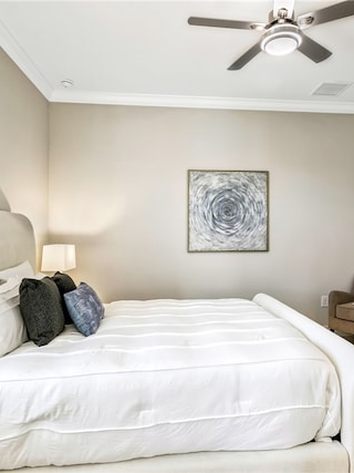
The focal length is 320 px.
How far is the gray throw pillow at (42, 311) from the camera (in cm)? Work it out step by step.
Edge pixels: (29, 278), (43, 346)
Actual size ≈ 36.5 cm
Size in pixels = sqrt((43 - 29)^2 + (346 - 278)^2) = 69 px
Distance from the camera = focal length * actual size / size in pixels = 320 * 36.5 / 69 = 169.3 cm
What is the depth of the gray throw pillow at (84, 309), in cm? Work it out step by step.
Edge pixels: (69, 291), (95, 333)
Actual size ≈ 29.3 cm
Size in pixels = sqrt((95 - 69)^2 + (333 - 291)^2) = 49 px
Distance from the camera = focal length * actual size / size in pixels = 320 * 29.3 / 49 = 191.3 cm
